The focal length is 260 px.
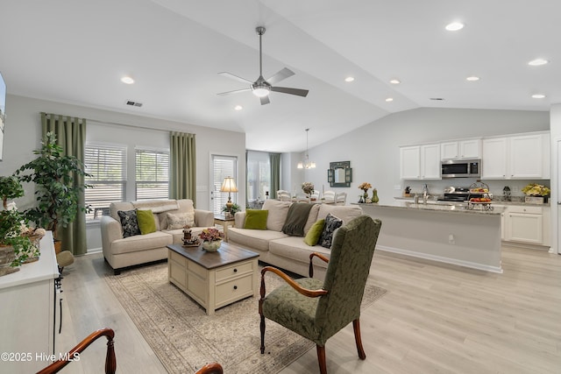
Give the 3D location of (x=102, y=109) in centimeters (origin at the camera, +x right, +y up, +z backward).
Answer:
(-328, 143, -477)

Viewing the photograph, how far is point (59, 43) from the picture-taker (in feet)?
10.2

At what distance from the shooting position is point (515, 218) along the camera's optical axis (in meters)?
5.04

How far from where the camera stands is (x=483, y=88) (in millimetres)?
4188

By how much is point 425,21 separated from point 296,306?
284 cm

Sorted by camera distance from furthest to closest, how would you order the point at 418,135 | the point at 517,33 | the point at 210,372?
the point at 418,135
the point at 517,33
the point at 210,372

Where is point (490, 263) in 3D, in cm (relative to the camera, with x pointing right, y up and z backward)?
(301, -109, -373)

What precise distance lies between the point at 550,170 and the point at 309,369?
5.67 meters

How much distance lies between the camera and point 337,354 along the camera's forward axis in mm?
1998

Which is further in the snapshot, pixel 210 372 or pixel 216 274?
pixel 216 274

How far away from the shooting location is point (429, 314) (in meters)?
2.55

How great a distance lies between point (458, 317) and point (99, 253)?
5458 millimetres

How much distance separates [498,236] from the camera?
366 cm

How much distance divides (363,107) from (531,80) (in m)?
3.41

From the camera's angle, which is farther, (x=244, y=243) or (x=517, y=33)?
(x=244, y=243)

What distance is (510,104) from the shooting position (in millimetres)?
4953

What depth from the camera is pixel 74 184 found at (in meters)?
4.40

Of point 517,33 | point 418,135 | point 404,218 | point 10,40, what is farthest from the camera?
point 418,135

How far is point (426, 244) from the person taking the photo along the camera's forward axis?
14.2 feet

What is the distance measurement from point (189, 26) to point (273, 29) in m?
1.03

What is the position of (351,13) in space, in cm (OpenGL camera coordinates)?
(69, 169, -253)

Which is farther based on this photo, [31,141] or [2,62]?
[31,141]

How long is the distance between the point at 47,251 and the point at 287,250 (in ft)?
7.77
